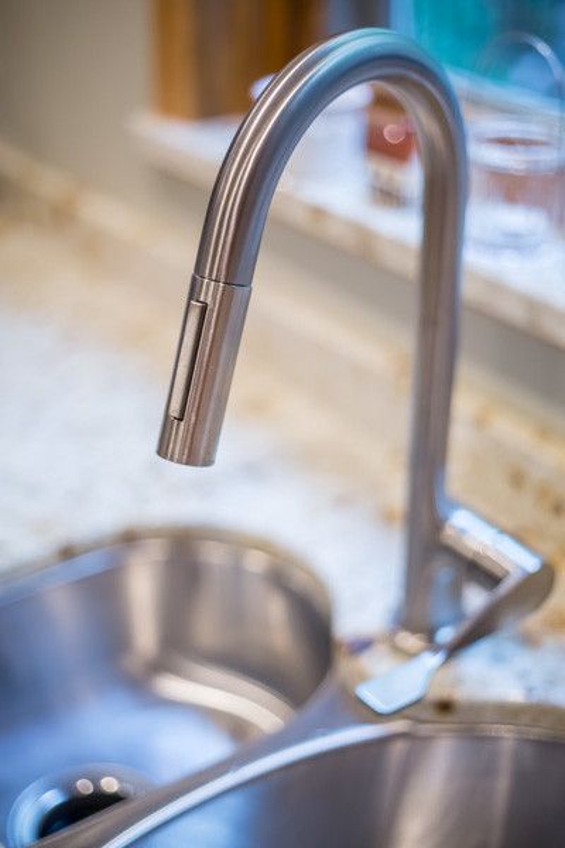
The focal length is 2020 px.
Edge to edge, the kitchen faucet at (442, 236) spans 0.2m.
Of the two objects, the drain hole at (69, 800) and the kitchen faucet at (442, 236), the larger is the kitchen faucet.
In camera coordinates, the drain hole at (69, 800) has a depth of 1.5m.
